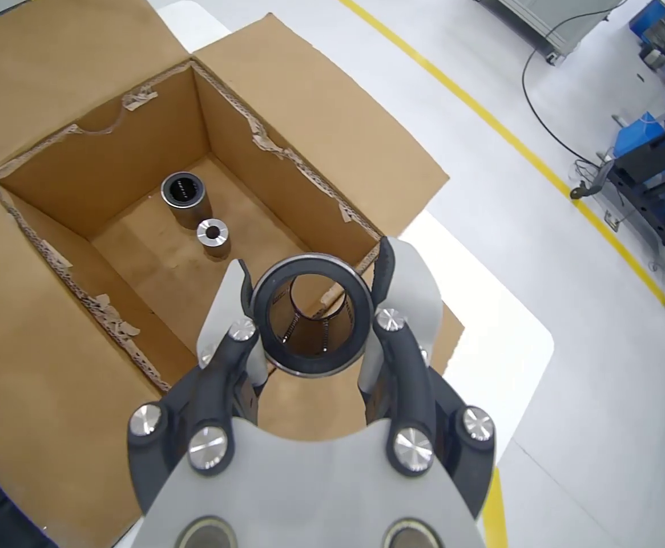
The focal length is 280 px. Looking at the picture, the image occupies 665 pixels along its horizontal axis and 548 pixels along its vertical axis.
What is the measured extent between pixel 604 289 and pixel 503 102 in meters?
1.34

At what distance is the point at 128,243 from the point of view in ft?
1.15

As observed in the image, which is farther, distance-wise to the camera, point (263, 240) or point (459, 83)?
point (459, 83)

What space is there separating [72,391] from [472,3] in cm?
338.2

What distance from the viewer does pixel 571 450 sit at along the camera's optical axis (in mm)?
1145

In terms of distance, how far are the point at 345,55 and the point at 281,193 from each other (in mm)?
1662

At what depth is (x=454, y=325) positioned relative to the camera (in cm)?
28.3

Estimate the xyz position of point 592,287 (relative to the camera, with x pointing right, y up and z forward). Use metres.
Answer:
(1.423, -0.079, 1.437)

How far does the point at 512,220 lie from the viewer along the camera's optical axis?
1437 mm

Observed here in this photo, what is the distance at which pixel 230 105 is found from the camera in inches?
11.00

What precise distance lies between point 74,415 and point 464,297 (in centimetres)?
50.5

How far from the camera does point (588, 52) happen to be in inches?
93.37

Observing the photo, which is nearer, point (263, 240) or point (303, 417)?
point (303, 417)

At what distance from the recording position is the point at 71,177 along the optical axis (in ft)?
0.85

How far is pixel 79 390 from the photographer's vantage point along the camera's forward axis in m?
0.18

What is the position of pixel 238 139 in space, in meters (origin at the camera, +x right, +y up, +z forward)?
(-0.119, 0.168, 0.323)

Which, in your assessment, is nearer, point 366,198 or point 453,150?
point 366,198

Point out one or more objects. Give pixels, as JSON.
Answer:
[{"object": "linear bearing", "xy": [313, 325]}]
